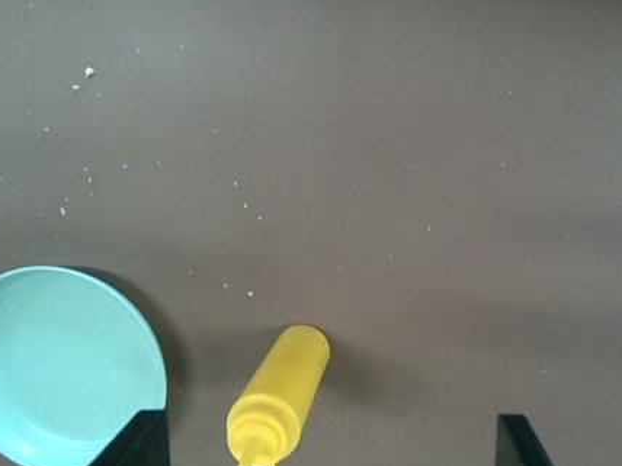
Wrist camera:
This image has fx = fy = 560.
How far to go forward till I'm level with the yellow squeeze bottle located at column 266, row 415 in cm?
17.7cm
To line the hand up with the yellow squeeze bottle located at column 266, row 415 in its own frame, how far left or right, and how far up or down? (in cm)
Left by 5.5cm, then down by 8.2cm
